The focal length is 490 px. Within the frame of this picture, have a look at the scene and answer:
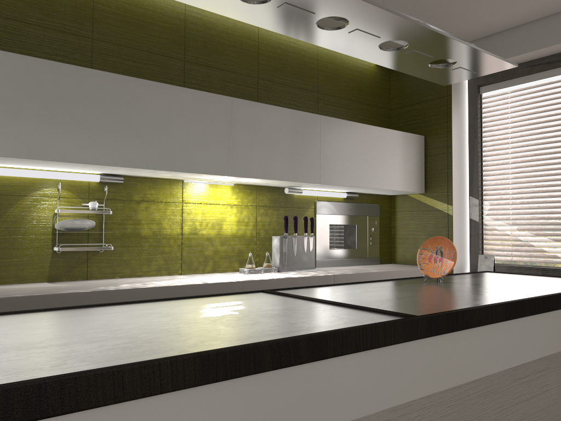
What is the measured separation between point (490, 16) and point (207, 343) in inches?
114

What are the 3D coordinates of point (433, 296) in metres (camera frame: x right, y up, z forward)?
(0.50, -0.28, 1.59)

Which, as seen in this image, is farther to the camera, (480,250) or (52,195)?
(480,250)

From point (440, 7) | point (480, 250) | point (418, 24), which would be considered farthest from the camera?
point (480, 250)

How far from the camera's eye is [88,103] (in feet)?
7.11

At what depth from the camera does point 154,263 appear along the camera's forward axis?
2683mm

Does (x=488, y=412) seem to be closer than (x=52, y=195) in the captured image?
Yes

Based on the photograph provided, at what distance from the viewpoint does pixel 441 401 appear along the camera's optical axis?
1.57 m

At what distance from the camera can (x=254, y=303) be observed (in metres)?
1.41

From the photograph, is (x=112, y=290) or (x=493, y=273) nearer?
(x=112, y=290)

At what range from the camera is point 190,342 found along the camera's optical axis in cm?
92

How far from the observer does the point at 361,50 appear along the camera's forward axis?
173 centimetres

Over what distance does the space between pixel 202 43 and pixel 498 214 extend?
2292 mm

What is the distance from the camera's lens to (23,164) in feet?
7.16

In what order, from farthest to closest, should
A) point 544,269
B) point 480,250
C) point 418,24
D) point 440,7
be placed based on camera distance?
point 480,250
point 544,269
point 440,7
point 418,24

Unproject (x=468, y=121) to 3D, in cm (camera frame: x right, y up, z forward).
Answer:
(138, 65, 357)

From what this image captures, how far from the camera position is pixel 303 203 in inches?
132

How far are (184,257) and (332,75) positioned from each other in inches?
68.6

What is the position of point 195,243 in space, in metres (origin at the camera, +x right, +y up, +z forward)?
(-0.50, -0.19, 2.84)

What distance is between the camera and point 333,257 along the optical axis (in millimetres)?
3496

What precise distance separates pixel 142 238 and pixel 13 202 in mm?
652

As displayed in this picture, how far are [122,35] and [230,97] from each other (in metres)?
0.67

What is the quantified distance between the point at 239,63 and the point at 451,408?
230 centimetres
